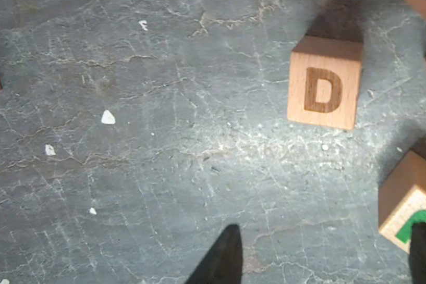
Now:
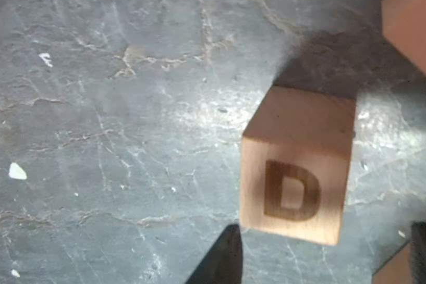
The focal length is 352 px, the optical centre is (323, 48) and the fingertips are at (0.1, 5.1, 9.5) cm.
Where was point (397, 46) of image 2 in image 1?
out of view
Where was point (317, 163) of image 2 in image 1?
[340, 66]
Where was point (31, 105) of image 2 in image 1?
[127, 61]
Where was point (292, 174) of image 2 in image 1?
[323, 77]
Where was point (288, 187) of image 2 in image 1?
[321, 86]
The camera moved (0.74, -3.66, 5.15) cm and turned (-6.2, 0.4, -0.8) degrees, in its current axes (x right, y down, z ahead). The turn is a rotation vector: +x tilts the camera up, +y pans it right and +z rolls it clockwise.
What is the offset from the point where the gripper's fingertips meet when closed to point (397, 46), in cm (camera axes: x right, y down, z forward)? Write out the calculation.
Match in image 1: out of view, so can't triangulate
Depth by eye: about 8.0 cm
Right of the camera = (x - centre x) * depth / focal length = (397 - 323) * 8.0 / 352 = 1.7 cm
Down from the camera = (y - centre y) * depth / focal length = (46 - 48) * 8.0 / 352 = 0.0 cm
Offset = (right, down, depth) - fingertips = (1.7, 0.0, 8.0) - (0.1, 5.1, 9.5) = (1.6, -5.1, -1.5) cm
Between the fingers? no
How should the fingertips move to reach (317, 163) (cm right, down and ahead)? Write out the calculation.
Match in image 1: (340, 66)
Lens distortion: small
Without the rotation = (340, 66) rotated by (6.2, -0.4, 0.8) degrees = (338, 28)
Disparity in y = 28 - 163 = -135 px
Pixels from centre = 28 - 48 = -20 px
Depth = (focal length * move down - pixels from centre * move ahead) / disparity = (352 * (-3.66) - (-20) * 5.15) / (-135) = (-1288.32 - (-103)) / (-135) = -1185.32 / (-135) = 8.8 cm
Right of the camera: about -0.1 cm
Down from the camera: about 2.7 cm
Offset = (right, down, depth) - fingertips = (-0.1, 2.7, 8.8) - (0.1, 5.1, 9.5) = (-0.2, -2.4, -0.7) cm
Between the fingers? no
